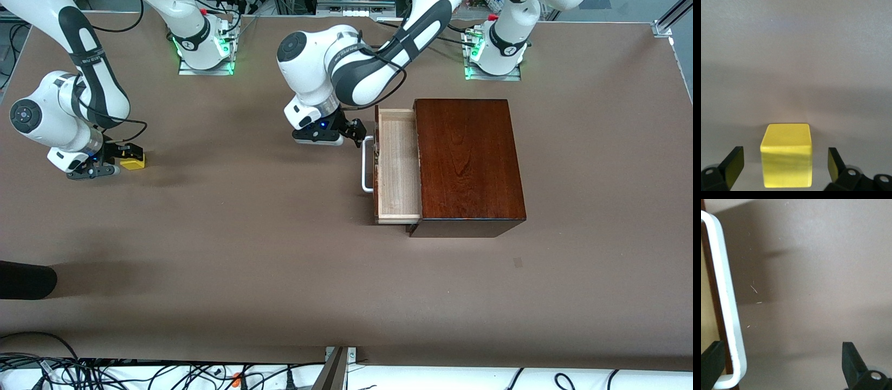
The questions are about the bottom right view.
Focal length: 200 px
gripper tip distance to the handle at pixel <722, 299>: 6.5 centimeters.
